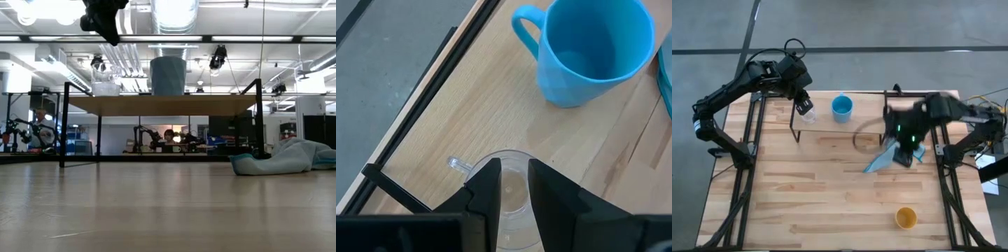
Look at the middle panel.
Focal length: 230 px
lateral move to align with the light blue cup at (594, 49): 9.5 cm to the right.
